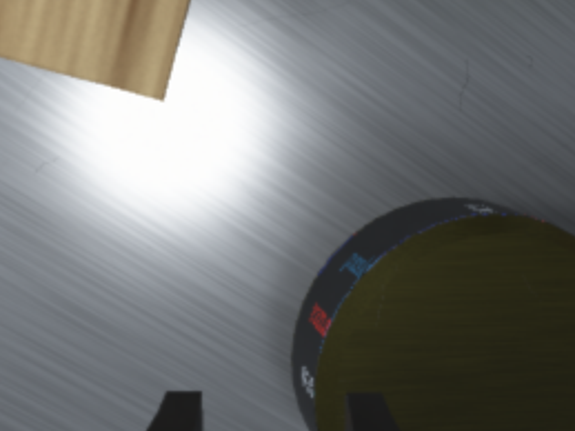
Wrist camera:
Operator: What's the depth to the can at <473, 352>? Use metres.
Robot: About 0.223 m
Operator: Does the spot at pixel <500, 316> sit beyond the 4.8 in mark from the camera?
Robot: Yes
